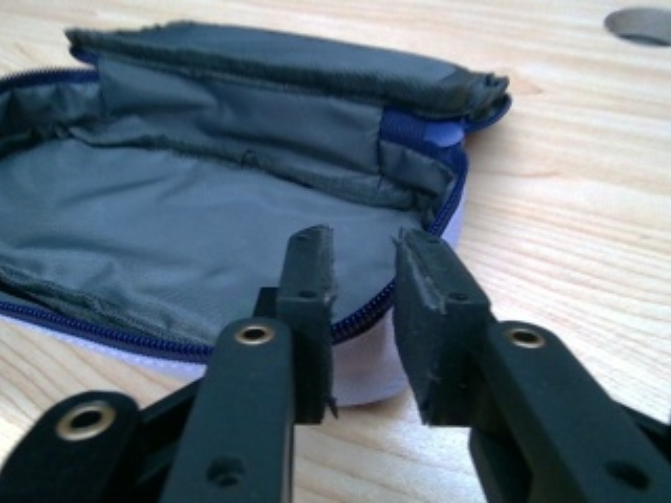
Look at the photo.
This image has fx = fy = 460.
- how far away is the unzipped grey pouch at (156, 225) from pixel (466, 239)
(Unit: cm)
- Somewhere around 13 centimeters.
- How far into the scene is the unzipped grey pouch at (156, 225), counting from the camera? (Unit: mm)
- The camera is 186 millimeters from the unzipped grey pouch at (156, 225).
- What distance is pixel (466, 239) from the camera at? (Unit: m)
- That's 0.18 meters.
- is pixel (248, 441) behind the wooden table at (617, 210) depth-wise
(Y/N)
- N.
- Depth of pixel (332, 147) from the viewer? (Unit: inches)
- 7 inches, roughly.
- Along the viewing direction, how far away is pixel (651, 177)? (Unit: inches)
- Estimated at 8 inches.
